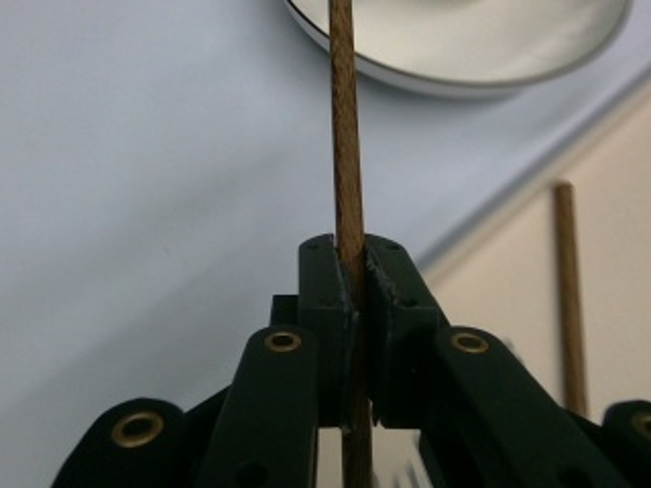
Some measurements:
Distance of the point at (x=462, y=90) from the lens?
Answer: Along the camera's viewing axis, the point at (x=462, y=90) is 19.0 centimeters out.
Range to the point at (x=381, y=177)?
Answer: The distance from the camera to the point at (x=381, y=177) is 20.3 centimeters.
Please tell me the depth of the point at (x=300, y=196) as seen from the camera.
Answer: From the lens, the point at (x=300, y=196) is about 19.6 centimeters away.
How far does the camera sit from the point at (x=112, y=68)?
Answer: The range from the camera to the point at (x=112, y=68) is 21.3 centimeters.
